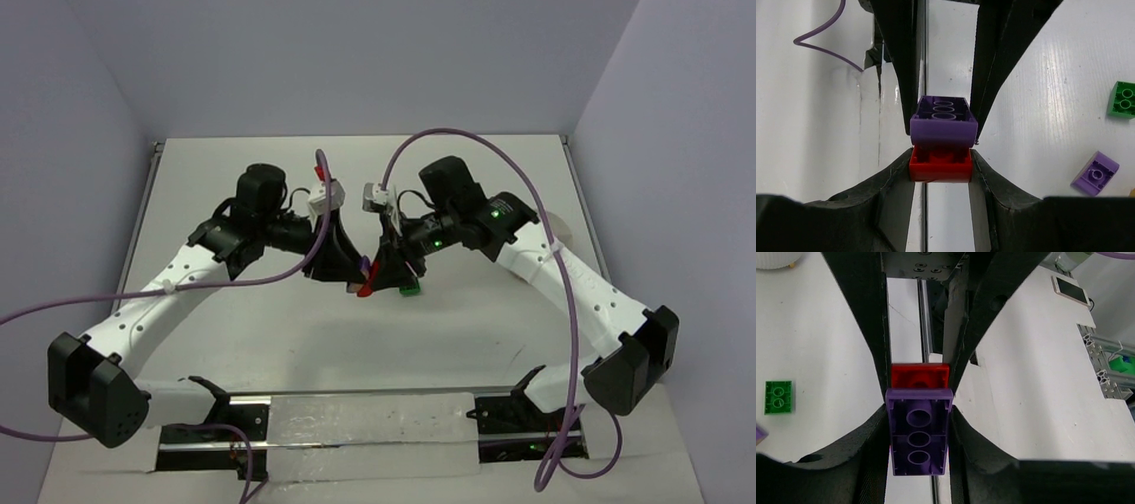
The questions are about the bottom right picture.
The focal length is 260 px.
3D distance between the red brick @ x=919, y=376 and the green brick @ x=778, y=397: 0.290 metres
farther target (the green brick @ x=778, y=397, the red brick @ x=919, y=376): the green brick
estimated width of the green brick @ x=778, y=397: 0.035 metres
